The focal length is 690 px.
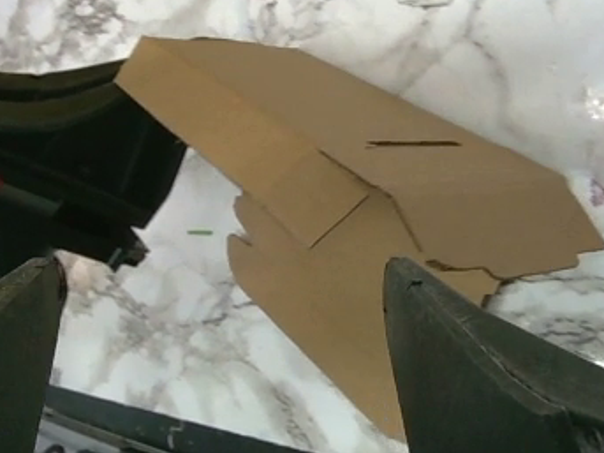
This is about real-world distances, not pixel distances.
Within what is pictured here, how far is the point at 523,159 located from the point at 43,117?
0.176m

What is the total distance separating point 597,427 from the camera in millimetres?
63

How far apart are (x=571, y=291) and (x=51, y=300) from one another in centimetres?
17.1

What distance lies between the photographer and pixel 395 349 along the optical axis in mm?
141

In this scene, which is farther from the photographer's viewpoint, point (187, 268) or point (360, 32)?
point (187, 268)

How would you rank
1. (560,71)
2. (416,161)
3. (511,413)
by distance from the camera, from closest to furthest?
(511,413)
(416,161)
(560,71)

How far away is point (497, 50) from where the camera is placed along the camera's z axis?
247 millimetres

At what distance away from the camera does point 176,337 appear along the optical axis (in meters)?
0.468

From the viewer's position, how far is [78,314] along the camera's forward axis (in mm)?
617

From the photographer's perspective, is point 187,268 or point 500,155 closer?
point 500,155

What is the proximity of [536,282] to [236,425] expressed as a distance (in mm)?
232

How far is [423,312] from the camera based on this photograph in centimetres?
11.7

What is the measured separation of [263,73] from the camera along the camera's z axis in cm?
26.0

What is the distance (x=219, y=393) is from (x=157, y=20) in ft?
0.791

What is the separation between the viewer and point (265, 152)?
0.670 feet

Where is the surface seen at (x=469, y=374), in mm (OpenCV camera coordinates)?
(22, 19, 94)

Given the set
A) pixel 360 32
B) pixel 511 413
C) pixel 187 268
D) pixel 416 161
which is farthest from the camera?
pixel 187 268

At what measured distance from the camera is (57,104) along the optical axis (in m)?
0.268

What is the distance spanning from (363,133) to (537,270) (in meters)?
0.066

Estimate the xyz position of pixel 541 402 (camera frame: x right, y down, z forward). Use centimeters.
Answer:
(2.5, 1.9, 7.6)

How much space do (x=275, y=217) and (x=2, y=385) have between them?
96mm

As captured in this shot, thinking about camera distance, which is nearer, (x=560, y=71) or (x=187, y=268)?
(x=560, y=71)

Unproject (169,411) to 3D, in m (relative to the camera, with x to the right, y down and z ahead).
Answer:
(-0.094, 0.130, 0.490)
